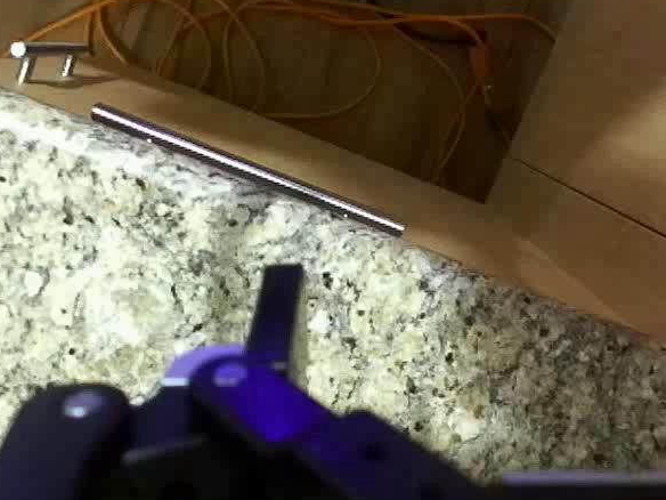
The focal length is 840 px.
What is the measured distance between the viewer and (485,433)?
477 millimetres

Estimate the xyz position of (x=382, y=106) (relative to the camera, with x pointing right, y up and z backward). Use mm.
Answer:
(79, 228, -1318)

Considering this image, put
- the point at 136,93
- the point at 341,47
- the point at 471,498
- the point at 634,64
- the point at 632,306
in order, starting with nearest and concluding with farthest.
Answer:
the point at 471,498, the point at 632,306, the point at 136,93, the point at 634,64, the point at 341,47

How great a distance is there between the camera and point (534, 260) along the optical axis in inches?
34.36

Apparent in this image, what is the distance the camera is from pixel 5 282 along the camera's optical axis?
443 mm

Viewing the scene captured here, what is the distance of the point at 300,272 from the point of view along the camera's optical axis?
14.9cm

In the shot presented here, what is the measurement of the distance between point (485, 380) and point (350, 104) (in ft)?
2.96

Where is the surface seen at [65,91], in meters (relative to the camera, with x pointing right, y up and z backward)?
(-0.219, 0.131, -0.698)

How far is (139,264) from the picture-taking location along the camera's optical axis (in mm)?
445

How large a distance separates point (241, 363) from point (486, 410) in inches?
14.84

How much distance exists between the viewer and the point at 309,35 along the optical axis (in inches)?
50.85

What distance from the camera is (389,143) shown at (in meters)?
1.33

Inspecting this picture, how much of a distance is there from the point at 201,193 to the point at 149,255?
0.138 feet

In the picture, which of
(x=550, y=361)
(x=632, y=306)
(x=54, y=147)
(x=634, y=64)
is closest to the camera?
(x=54, y=147)

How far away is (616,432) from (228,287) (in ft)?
0.78

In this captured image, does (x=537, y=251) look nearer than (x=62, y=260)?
No

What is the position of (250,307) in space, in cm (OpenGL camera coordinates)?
(-4.4, -3.1, -45.3)

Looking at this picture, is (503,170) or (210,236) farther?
(503,170)

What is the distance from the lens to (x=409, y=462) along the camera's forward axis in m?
0.09

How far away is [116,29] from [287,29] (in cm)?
25.7

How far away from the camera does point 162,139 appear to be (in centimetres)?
48.0

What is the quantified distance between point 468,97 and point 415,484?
128.1 centimetres

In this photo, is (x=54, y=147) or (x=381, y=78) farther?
(x=381, y=78)
